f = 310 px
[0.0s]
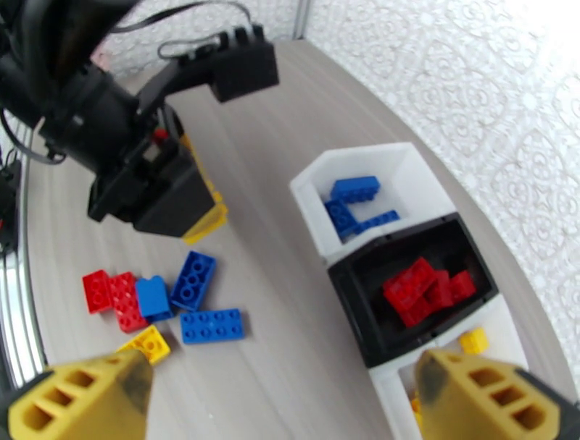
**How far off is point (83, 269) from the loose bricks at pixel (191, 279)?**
5.9 inches

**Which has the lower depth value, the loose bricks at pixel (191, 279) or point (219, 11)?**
The loose bricks at pixel (191, 279)

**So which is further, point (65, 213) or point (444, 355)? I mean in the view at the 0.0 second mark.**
Point (65, 213)

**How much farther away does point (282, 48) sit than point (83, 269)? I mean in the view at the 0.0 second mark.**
13.6 inches

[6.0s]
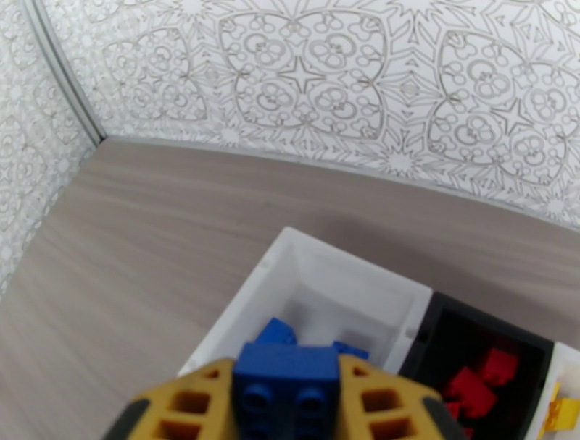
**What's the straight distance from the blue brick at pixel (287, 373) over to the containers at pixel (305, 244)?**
6.0 inches

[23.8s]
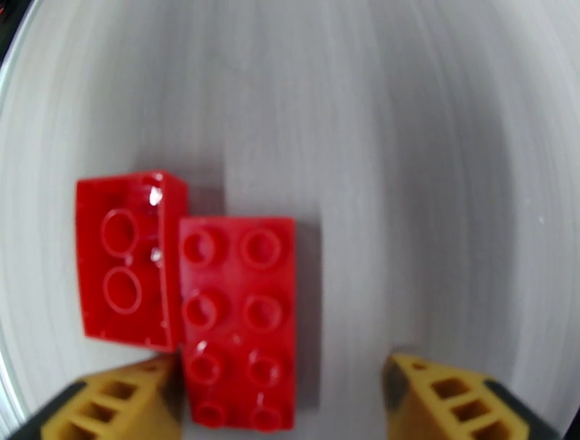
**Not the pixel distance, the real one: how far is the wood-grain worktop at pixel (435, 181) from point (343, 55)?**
2.2 inches

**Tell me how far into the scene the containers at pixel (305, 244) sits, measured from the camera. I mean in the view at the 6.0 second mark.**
8.8 inches

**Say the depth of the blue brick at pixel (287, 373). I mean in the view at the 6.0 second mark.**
2.9 inches

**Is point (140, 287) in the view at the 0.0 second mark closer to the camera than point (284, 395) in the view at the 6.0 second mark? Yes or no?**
No

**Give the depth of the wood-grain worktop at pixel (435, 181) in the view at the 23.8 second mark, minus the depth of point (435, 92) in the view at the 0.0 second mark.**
-15.4 inches

